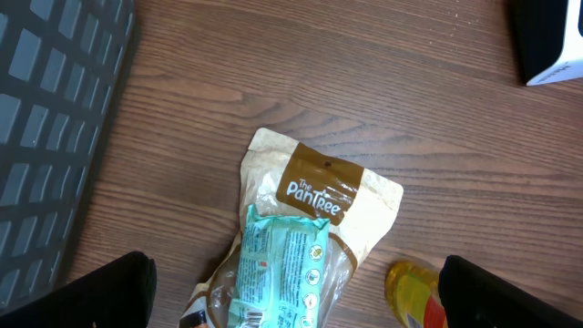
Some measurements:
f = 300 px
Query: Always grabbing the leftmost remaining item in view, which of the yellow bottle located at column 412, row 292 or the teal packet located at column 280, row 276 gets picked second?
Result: The yellow bottle.
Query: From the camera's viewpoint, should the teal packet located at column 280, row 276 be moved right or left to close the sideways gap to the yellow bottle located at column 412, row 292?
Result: Right.
